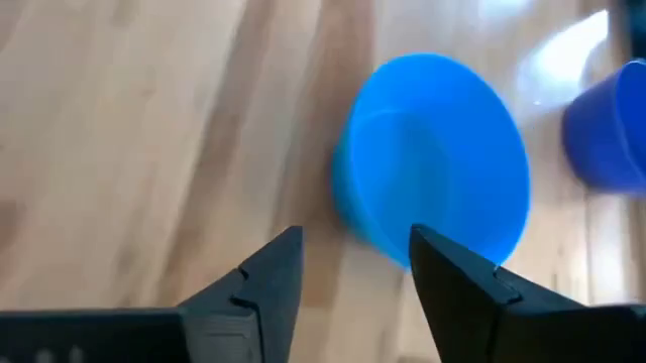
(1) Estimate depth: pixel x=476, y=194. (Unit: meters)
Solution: Depth: 0.196 m.
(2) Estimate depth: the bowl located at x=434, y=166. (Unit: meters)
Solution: Depth: 0.206 m.
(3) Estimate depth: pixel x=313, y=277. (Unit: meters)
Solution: Depth: 0.174 m.
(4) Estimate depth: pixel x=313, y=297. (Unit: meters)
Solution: Depth: 0.172 m.
